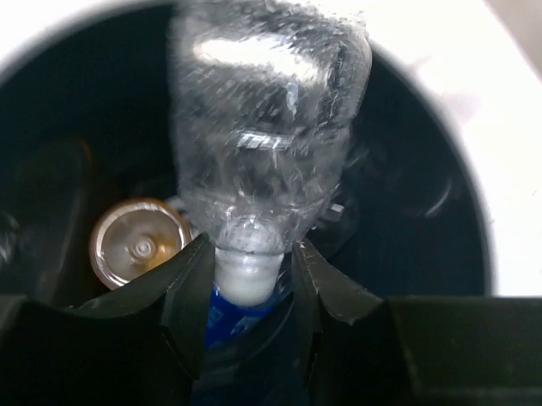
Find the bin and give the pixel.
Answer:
(452, 210)

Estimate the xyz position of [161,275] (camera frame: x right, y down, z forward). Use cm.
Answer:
(-3.1, 2.1, 9.4)

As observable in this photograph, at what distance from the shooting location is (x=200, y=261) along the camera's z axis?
11.6 cm

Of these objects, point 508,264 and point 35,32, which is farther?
point 508,264

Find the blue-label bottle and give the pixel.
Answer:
(224, 313)

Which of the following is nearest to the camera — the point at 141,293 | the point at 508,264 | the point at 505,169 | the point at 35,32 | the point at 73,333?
the point at 73,333

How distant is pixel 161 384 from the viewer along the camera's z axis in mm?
78

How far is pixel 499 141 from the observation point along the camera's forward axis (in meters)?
0.466

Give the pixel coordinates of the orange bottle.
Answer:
[138,240]

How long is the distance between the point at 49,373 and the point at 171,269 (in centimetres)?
5.5

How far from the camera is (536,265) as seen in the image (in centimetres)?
44.1

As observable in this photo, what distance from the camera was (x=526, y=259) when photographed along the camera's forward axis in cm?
43.9

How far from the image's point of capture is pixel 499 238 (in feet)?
1.426

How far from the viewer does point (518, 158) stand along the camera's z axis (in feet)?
1.536

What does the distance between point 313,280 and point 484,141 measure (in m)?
0.473

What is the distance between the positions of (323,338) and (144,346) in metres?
0.036

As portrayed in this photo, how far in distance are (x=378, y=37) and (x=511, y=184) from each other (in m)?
0.267

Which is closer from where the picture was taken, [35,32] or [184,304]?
[184,304]

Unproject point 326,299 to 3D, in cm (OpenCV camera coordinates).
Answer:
(1.3, 2.2, 7.7)

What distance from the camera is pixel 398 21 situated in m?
0.462

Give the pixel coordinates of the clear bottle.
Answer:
(271, 124)
